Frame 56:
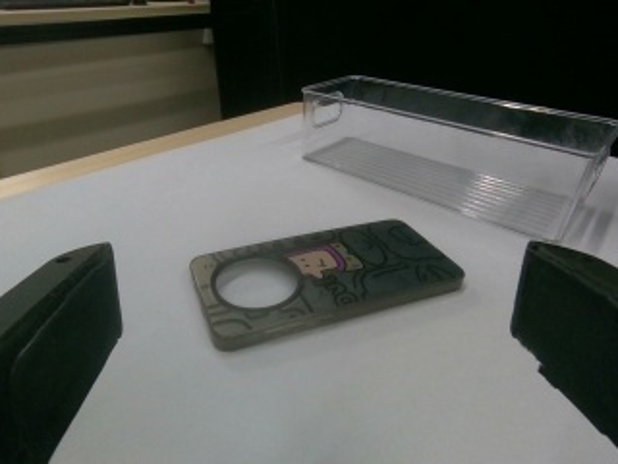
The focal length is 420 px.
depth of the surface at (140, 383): 197 mm
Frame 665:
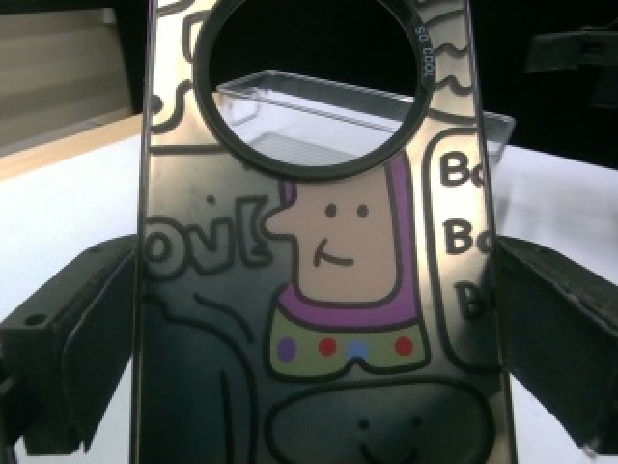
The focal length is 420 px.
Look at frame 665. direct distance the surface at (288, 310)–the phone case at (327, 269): 11 mm
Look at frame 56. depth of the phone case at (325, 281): 255 mm
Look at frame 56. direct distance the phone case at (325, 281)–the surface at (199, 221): 129 mm
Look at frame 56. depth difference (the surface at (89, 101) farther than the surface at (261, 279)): 1106 mm
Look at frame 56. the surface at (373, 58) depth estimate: 1224 mm
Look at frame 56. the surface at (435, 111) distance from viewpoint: 430 mm
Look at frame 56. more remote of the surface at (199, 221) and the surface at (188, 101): the surface at (188, 101)
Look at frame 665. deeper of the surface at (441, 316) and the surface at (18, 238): the surface at (18, 238)
